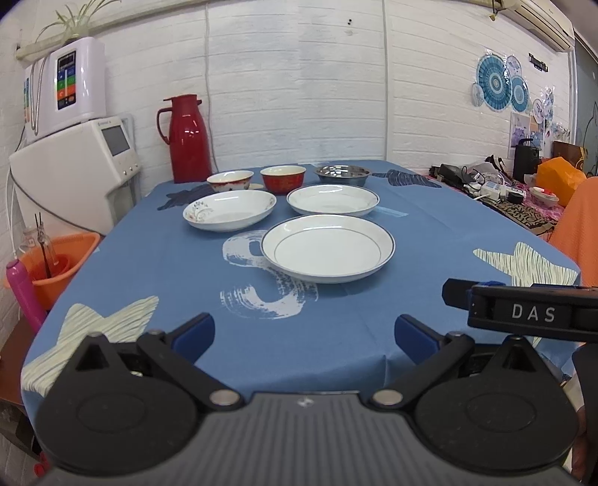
In this image, the depth of the surface at 122,248 is roughly 43.5 cm.
The surface at 75,318 lies at a distance from the surface at 181,391 of about 34.8 cm.
Measured point to point, the surface at 166,54 and the surface at 162,101 are 18.1 cm apart.
Taking depth into account, the surface at 510,320 and the surface at 193,113 are 93.1 cm apart.
For the surface at 510,320 versus the surface at 162,101, closer to the camera is the surface at 510,320.
Between the surface at 193,113 and the surface at 75,318, the greater distance from the camera belongs to the surface at 193,113.
